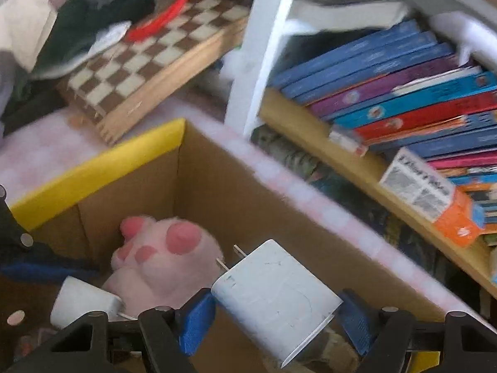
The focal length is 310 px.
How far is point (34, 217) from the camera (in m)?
0.141
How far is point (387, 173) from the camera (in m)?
0.357
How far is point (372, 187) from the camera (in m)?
0.366
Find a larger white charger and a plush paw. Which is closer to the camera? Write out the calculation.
Larger white charger: at (275, 302), depth ≈ 13.3 cm
Plush paw: at (161, 256), depth ≈ 18.5 cm
Compare the depths: 13.3 < 18.5
Closer: larger white charger
